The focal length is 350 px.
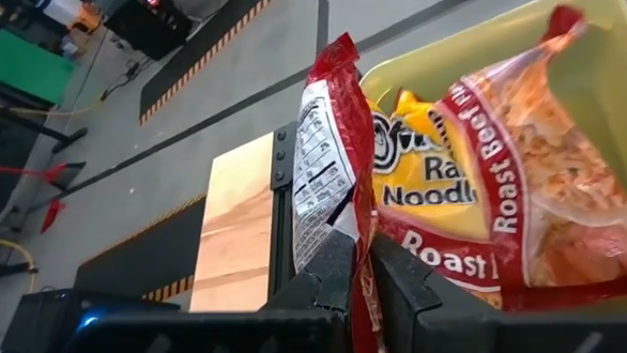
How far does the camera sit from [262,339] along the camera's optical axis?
35 millimetres

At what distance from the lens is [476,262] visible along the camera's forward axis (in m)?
0.126

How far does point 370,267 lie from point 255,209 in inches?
9.44

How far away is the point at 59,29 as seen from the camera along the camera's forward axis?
15.474ft

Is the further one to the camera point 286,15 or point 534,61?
point 286,15

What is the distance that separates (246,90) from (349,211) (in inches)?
79.88

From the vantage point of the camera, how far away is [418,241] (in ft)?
0.408

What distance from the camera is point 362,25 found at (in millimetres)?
1653

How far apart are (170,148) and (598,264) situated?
2.395m

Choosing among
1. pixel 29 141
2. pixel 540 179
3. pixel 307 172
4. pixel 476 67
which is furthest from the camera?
pixel 29 141

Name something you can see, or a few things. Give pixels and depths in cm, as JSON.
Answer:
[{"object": "red noodle packet", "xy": [329, 156], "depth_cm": 10.5}, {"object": "yellow bin", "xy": [612, 81], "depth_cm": 14.7}]

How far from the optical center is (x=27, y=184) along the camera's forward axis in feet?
11.861

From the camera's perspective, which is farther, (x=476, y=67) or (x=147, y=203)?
(x=147, y=203)

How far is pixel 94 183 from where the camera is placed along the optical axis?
277.7 centimetres

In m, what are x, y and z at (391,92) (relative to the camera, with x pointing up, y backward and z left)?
(0.051, -0.209, -0.047)

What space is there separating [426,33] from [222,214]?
1345 mm

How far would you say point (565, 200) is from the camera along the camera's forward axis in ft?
0.408

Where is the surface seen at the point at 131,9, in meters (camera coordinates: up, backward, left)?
(1.257, -2.643, 1.367)
